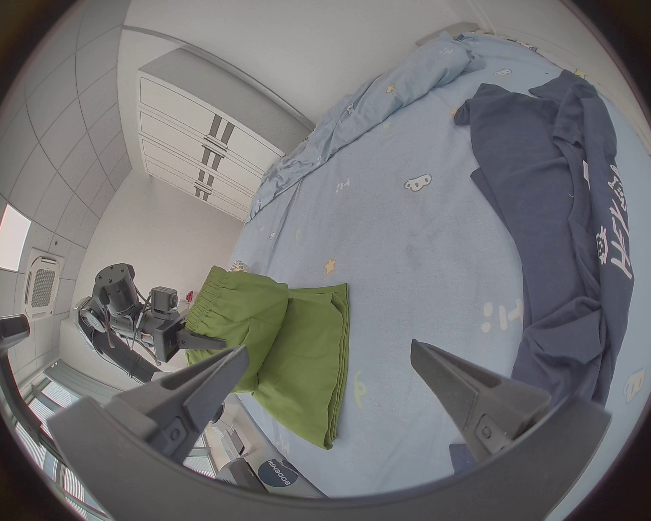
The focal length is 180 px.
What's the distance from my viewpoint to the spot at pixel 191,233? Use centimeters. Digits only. 243.8
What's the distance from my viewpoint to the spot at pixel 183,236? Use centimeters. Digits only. 240.6
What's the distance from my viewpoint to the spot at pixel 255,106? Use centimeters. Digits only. 111.1
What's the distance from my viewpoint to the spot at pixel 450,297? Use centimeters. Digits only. 18.2
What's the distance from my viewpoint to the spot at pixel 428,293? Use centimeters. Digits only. 20.5
